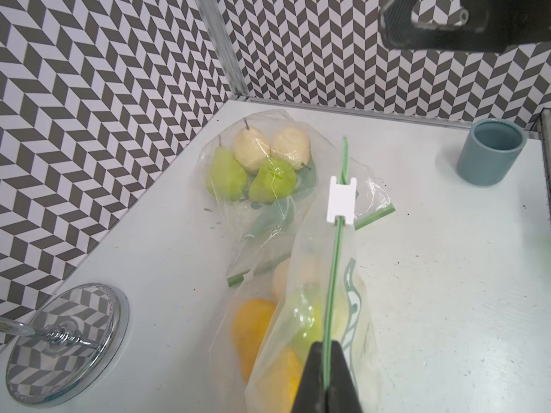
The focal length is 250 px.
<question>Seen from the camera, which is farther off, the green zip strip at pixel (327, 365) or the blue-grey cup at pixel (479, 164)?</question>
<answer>The blue-grey cup.</answer>
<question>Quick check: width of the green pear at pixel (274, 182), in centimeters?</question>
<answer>6.3 cm.</answer>
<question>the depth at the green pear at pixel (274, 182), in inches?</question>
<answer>15.6 in.</answer>
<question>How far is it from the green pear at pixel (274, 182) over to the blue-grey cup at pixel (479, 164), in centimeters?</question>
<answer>31.1 cm.</answer>
